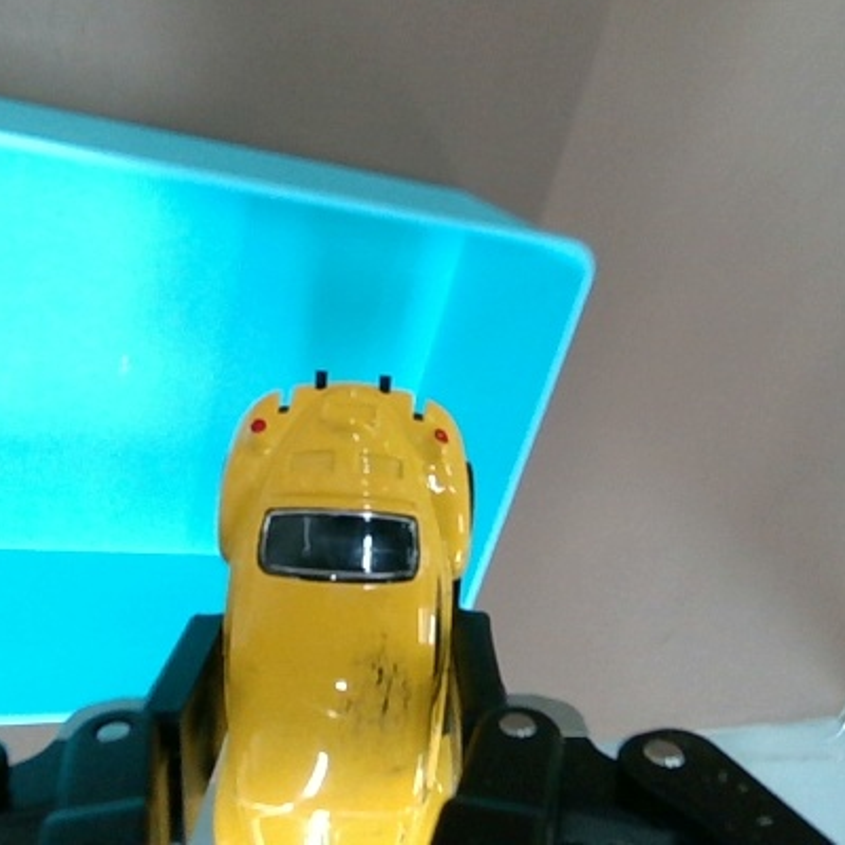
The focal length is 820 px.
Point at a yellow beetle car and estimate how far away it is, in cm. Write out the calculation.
Pixel: (341, 643)
Endpoints: (226, 612), (452, 618)
Size in the image = √((452 − 226)² + (618 − 612)²) = 226 px
Actual size ≈ 3.9 cm
Distance = focal length × actual size ÷ size in the image = 820 × 3.9 ÷ 226 = 14.2 cm
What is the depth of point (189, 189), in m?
0.359
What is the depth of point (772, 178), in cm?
45.0
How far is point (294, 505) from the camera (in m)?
0.142
